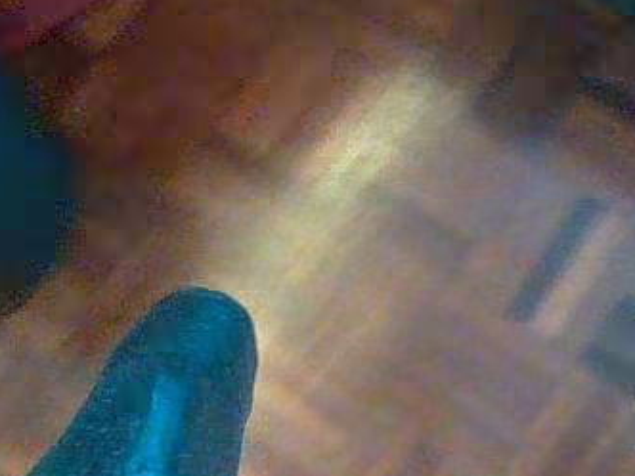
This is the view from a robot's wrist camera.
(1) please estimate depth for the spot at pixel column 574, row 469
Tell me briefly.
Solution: The camera is 60.3 centimetres from the spot at pixel column 574, row 469.
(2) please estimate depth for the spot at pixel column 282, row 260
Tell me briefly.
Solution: The camera is 67.3 centimetres from the spot at pixel column 282, row 260.
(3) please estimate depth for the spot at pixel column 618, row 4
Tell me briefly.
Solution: The camera is 65.1 centimetres from the spot at pixel column 618, row 4.
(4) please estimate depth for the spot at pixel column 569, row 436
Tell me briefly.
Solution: The camera is 60.8 centimetres from the spot at pixel column 569, row 436.
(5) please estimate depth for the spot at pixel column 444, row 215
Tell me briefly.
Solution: The camera is 65.7 centimetres from the spot at pixel column 444, row 215.
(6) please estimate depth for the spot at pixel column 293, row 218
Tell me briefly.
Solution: The camera is 67.8 centimetres from the spot at pixel column 293, row 218.
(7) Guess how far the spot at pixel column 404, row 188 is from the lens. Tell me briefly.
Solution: Looks like 66.6 centimetres.
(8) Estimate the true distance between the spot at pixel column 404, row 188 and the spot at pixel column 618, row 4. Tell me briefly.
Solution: The distance is about 24.2 centimetres.
